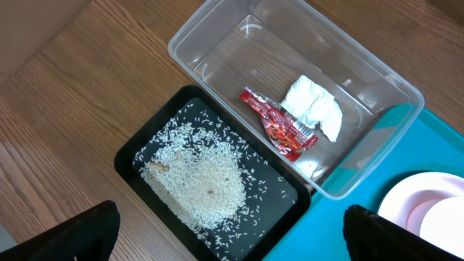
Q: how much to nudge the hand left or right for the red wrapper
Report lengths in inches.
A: With respect to the gripper tips, the lateral displacement of the red wrapper is 3.6 inches to the right.
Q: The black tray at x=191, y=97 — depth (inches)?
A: The scene depth at the black tray is 16.5 inches.
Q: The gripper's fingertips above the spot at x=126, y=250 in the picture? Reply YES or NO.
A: YES.
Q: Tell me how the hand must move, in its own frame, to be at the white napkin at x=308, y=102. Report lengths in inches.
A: Using the gripper's own axes, the move from the fingertips to the white napkin at x=308, y=102 is 4.7 inches to the right, 2.0 inches down and 11.2 inches forward.
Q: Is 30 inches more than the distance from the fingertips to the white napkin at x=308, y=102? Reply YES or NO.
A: YES.
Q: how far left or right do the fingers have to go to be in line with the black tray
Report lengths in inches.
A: The left/right gap between the gripper fingers and the black tray measures 2.9 inches to the left.
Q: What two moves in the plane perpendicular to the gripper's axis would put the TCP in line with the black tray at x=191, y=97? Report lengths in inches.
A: The alignment correction needed for the black tray at x=191, y=97 in the gripper's own frame is 2.9 inches to the left and 2.3 inches down.
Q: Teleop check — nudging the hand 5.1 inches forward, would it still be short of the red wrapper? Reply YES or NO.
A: YES.
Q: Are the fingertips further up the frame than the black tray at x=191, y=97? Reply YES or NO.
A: NO.
